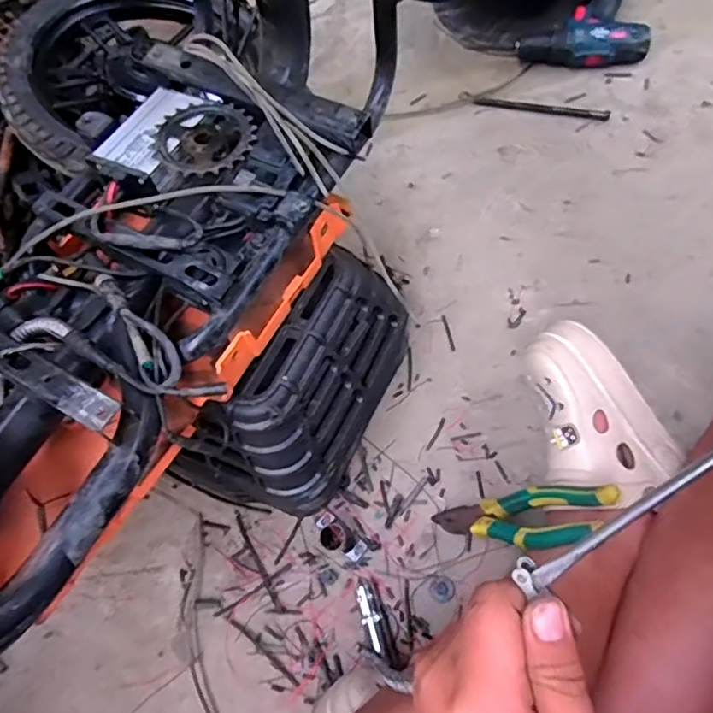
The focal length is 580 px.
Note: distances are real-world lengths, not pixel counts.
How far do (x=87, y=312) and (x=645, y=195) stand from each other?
2.289ft

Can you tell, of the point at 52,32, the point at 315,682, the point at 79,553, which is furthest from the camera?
the point at 52,32

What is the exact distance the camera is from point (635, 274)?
0.715 metres

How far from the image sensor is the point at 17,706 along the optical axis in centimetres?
60.8

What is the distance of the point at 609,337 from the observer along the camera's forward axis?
68.0cm

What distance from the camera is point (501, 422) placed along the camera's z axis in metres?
0.663

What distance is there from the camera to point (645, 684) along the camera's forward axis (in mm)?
430

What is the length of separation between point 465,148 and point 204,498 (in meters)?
0.592

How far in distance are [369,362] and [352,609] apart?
25.7 cm

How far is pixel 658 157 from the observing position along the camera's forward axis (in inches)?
31.14

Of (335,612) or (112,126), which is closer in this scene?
(112,126)

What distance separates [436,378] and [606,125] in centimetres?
45.5

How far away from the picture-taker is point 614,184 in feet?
2.572

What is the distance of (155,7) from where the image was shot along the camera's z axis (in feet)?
2.903

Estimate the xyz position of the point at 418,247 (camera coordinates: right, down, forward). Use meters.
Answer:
(0.082, -0.145, 0.774)

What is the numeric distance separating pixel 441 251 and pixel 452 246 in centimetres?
1.7

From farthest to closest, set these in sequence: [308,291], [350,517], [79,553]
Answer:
[350,517] > [308,291] > [79,553]

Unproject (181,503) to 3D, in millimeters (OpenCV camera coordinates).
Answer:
(-202, 171, 673)

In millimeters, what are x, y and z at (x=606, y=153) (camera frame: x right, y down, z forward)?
(346, -281, 804)

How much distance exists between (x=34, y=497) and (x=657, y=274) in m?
0.701

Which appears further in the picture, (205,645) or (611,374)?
(205,645)

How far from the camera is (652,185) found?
779mm

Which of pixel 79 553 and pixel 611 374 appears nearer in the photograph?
pixel 79 553
